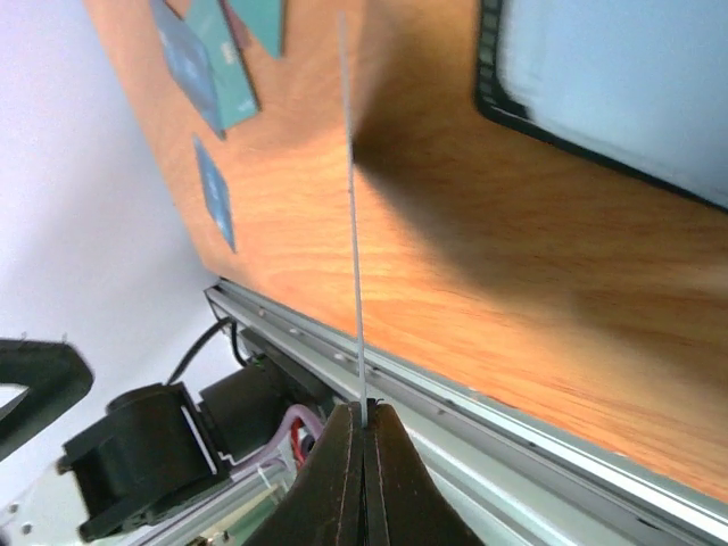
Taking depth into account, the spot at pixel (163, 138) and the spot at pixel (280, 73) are 299 millimetres apart.
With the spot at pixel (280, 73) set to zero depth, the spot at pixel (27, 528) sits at 124 millimetres.
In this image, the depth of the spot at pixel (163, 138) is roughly 410 millimetres.
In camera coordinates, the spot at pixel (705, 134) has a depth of 50 millimetres.
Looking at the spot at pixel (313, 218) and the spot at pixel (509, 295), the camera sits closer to the spot at pixel (509, 295).
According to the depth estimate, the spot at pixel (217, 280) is 639 millimetres from the camera.
